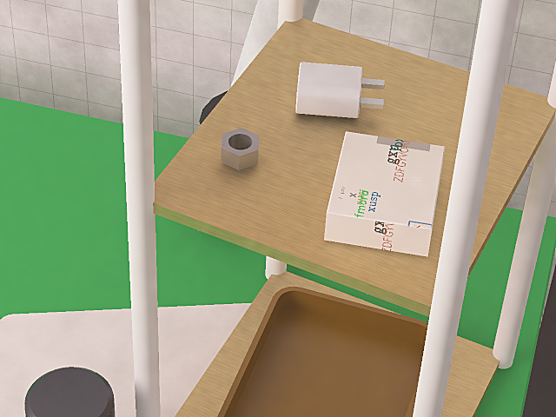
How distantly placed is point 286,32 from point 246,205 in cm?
19.5

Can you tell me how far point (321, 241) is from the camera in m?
0.973

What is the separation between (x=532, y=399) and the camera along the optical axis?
2389 mm

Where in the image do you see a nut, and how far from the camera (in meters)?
[240, 155], 1.010 meters

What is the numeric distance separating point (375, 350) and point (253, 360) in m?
0.110

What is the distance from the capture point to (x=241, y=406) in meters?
1.230

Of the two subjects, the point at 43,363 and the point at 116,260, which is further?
the point at 116,260

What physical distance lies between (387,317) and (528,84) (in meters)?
0.370

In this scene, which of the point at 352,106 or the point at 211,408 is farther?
the point at 211,408

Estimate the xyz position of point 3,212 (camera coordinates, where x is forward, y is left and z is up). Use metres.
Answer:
(1.405, 0.262, -0.004)

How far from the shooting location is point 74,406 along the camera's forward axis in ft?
3.563

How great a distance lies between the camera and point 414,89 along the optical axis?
109.0 cm

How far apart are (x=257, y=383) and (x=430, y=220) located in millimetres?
346

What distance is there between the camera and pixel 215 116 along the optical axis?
41.70 inches

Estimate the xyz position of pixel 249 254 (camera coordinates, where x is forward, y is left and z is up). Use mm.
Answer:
(1378, 26, -43)

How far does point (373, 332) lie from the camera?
1.294 metres

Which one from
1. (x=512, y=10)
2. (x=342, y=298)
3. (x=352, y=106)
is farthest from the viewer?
(x=342, y=298)

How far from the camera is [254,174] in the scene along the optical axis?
1017mm
